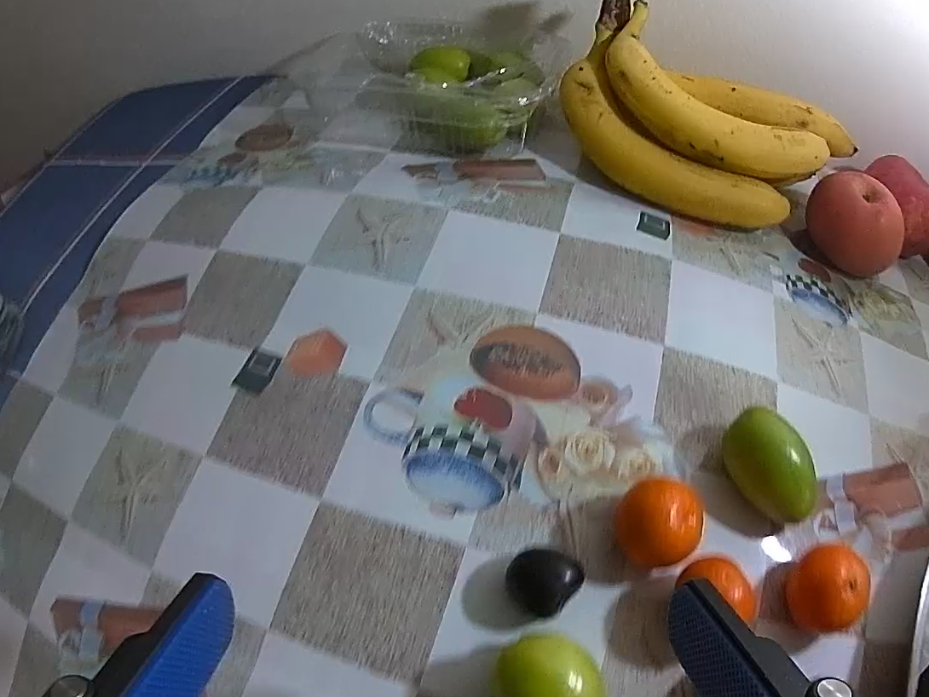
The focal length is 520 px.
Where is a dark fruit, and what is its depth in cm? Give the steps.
Position in the image: (544, 579)
Endpoints: (516, 556), (568, 601)
Size in pixels = sqrt((568 - 516)^2 + (601 - 556)^2) = 69 px
True size ≈ 2.5 cm
Distance from the camera = focal length * true size / size in pixels = 520 * 2.5 / 69 = 18.8 cm
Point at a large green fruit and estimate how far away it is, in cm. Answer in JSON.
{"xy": [766, 457], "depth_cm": 18.5}
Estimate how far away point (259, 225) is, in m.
0.298
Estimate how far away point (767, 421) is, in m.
0.190
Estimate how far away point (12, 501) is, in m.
0.226
